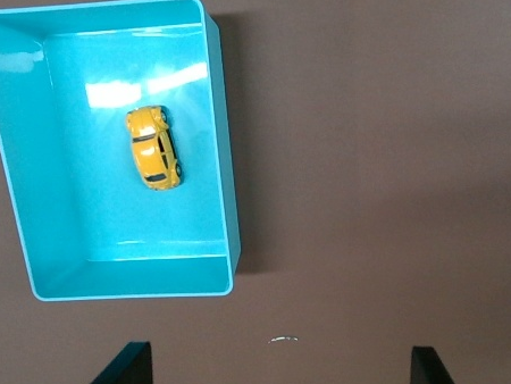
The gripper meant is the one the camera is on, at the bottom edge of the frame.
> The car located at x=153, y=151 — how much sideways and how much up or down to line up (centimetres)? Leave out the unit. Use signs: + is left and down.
(17.8, -9.4)
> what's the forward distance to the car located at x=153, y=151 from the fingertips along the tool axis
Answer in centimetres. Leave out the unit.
37.2
